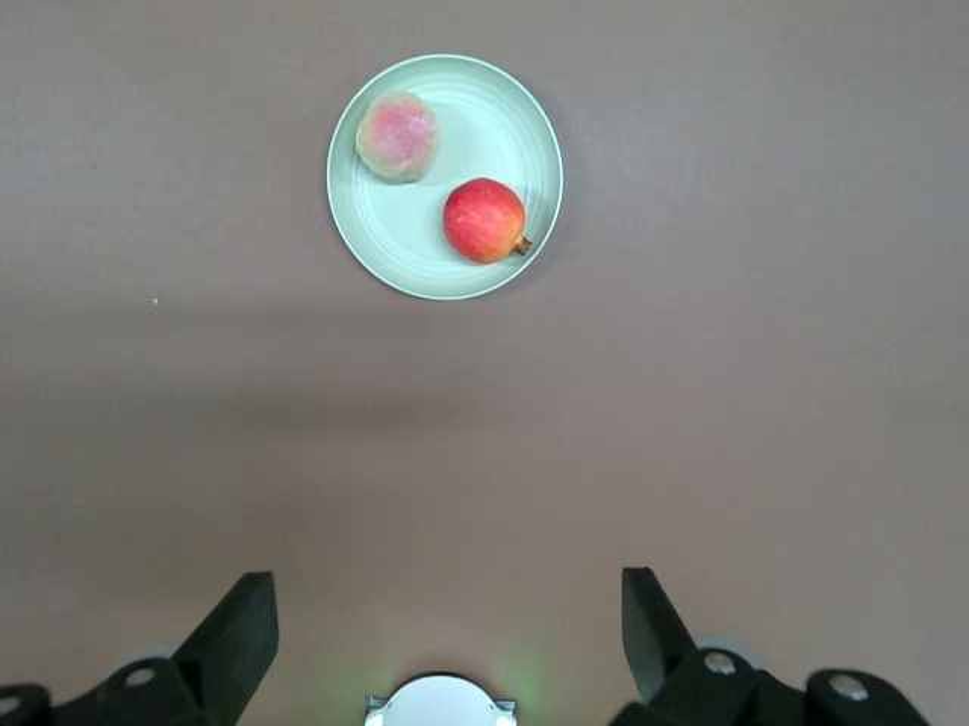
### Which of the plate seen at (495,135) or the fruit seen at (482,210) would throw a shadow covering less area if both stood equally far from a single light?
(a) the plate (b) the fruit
b

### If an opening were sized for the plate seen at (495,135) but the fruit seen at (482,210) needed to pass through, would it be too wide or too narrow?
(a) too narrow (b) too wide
b

